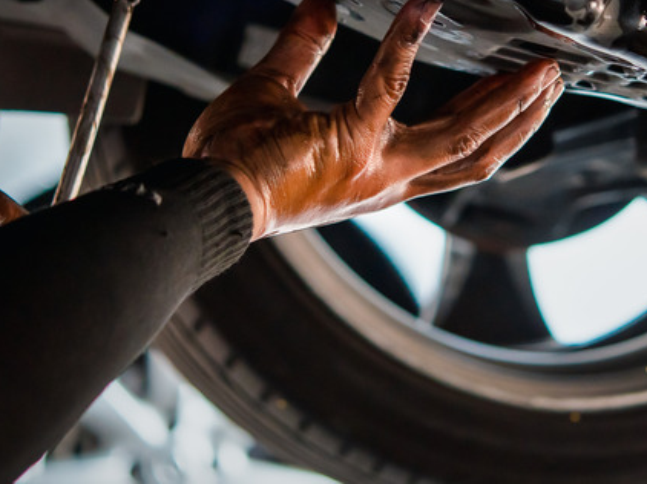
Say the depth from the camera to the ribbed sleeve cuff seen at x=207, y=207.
836 mm

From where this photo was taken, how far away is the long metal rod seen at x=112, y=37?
973 mm

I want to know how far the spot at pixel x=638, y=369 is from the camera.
1445 mm

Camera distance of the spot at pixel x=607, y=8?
862 mm

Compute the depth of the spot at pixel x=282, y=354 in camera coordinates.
1349 mm

